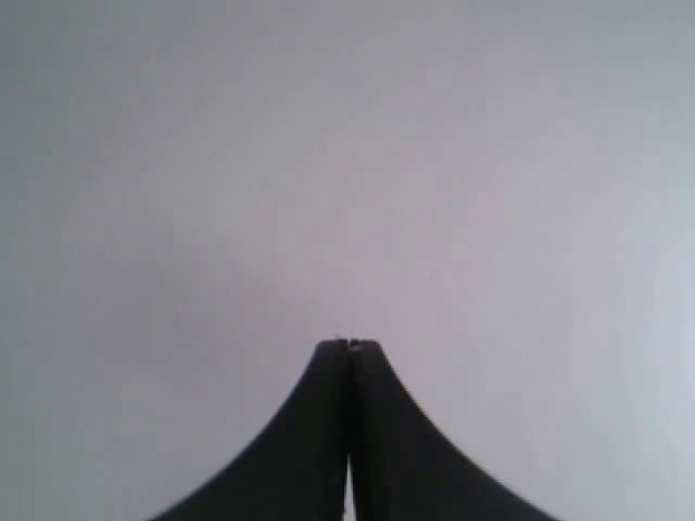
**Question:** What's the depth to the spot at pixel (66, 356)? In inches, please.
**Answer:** It's about 19.0 inches away.

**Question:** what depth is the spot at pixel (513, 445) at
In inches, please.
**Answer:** The spot at pixel (513, 445) sits about 18.3 inches away.

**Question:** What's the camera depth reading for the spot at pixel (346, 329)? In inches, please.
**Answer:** The depth is 18.4 inches.

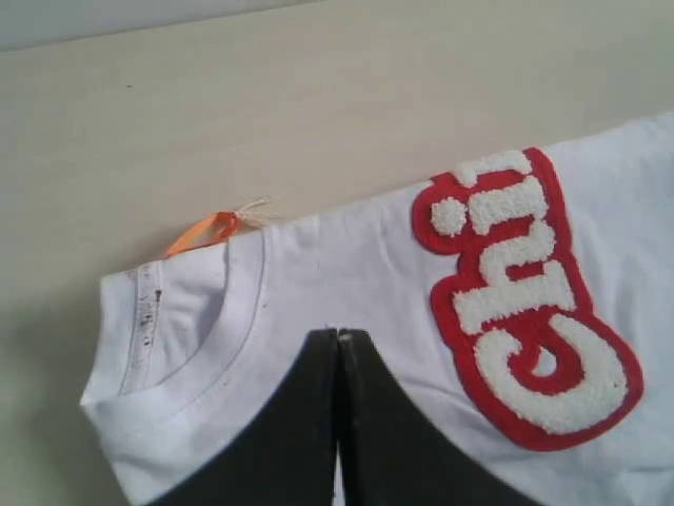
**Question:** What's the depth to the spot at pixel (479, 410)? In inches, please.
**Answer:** It's about 10.3 inches away.

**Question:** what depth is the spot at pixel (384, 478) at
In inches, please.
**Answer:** The spot at pixel (384, 478) sits about 2.5 inches away.

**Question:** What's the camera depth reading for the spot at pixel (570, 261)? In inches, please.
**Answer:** The depth is 11.3 inches.

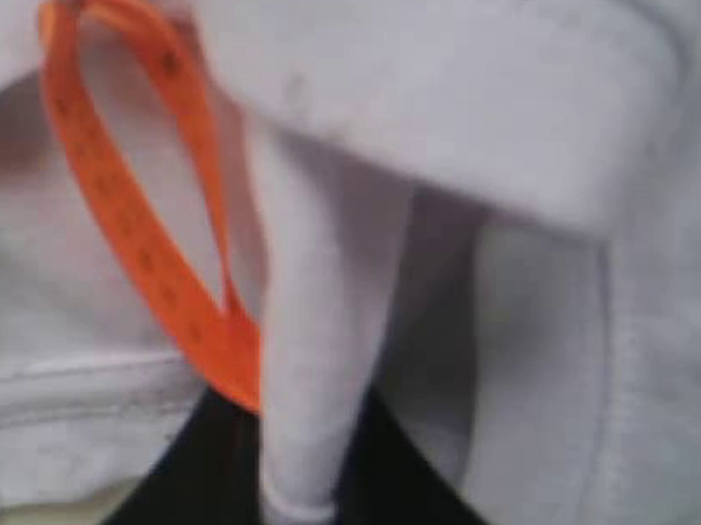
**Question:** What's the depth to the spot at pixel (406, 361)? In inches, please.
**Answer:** It's about 4.1 inches away.

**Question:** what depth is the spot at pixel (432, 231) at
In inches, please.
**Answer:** The spot at pixel (432, 231) sits about 3.7 inches away.

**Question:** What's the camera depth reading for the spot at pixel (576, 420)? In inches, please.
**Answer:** The depth is 4.1 inches.

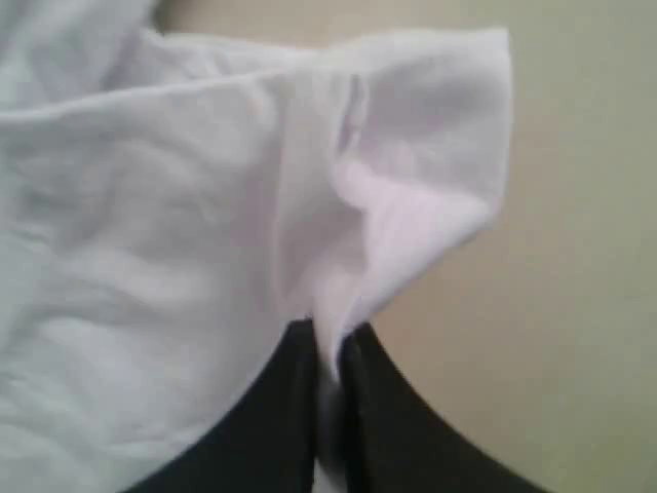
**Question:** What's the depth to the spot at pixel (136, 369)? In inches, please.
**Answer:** It's about 6.6 inches away.

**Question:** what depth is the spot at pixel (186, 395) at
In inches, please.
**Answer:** The spot at pixel (186, 395) sits about 6.6 inches away.

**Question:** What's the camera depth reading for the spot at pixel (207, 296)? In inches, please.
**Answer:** The depth is 6.5 inches.

